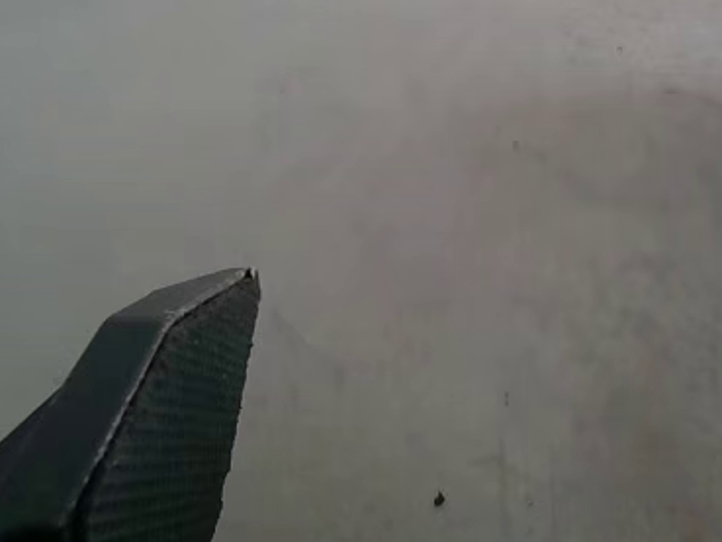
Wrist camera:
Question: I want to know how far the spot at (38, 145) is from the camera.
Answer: 15.2 cm

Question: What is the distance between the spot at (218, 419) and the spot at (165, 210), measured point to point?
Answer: 5.6 cm

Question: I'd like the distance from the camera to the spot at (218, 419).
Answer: 9.3 cm

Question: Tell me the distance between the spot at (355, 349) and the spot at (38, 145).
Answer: 7.9 cm

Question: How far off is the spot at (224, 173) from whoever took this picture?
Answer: 14.6 cm

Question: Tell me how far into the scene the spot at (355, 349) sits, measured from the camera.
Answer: 11.8 cm

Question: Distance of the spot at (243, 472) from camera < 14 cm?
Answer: yep

